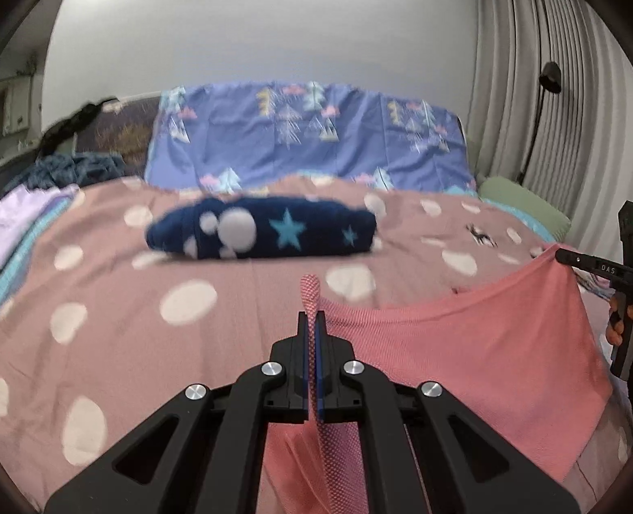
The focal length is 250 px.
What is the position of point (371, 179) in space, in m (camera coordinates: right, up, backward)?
(0.219, 0.308, -0.952)

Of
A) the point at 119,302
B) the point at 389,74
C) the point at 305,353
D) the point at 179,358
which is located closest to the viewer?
the point at 305,353

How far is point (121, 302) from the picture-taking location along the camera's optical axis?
24.1cm

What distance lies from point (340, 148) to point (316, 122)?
0.145m

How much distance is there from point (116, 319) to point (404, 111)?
1283 millimetres

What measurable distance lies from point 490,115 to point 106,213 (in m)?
1.896

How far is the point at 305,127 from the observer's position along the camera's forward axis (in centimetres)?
90.1

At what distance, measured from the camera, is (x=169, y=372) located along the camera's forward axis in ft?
0.560

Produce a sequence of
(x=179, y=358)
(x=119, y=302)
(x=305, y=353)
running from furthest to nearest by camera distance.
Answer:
(x=119, y=302)
(x=179, y=358)
(x=305, y=353)

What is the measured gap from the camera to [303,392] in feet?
0.236

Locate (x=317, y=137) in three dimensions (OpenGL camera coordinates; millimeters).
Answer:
(6, 475, -915)

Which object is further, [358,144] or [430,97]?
[430,97]

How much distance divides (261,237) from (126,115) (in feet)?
3.276

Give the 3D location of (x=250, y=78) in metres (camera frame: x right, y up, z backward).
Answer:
(-0.295, 0.806, -0.892)

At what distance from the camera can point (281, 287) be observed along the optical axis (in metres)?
0.280

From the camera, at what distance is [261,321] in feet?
0.753

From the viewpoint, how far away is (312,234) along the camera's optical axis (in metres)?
0.377

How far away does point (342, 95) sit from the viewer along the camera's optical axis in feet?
3.001

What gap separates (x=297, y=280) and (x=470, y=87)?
180.8 centimetres

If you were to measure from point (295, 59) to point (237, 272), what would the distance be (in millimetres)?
1114

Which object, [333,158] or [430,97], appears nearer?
[333,158]

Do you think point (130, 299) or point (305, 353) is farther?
point (130, 299)

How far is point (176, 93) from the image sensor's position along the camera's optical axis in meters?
0.765
